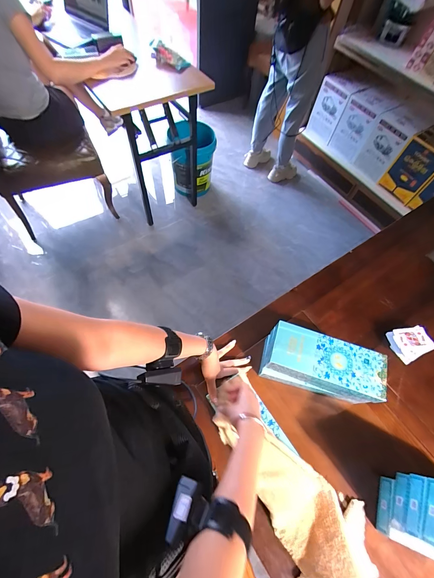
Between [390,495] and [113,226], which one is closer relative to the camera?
[390,495]

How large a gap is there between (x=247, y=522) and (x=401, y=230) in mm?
928

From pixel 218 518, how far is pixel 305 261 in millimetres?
1514

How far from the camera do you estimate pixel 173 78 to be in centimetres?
124.6

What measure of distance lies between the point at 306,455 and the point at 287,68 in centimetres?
165.0

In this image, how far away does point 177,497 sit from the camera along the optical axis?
31.2cm

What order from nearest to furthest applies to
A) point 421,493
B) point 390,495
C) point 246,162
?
point 421,493, point 390,495, point 246,162

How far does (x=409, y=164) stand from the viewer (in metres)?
1.432

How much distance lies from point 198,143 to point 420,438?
1554mm

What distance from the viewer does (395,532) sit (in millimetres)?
446

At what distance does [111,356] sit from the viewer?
0.347m

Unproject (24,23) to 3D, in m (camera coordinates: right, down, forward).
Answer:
(-0.719, -0.991, 1.006)

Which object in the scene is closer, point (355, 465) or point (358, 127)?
point (355, 465)

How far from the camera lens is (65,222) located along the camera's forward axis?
6.769ft

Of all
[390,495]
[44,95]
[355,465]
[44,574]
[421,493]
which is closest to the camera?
[44,574]

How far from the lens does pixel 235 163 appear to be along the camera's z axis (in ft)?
6.270

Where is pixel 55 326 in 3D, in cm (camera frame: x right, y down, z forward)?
(-16.8, 3.9, 26.8)

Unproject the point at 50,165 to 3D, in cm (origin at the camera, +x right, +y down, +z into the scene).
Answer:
(-85.5, -63.1, 135.6)

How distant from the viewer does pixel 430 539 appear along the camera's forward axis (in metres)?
0.369

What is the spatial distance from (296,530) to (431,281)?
2.506 ft

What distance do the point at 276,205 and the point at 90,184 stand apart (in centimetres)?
133.3

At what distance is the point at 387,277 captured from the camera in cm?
76.2

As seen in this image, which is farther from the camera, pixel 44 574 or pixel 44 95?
pixel 44 95
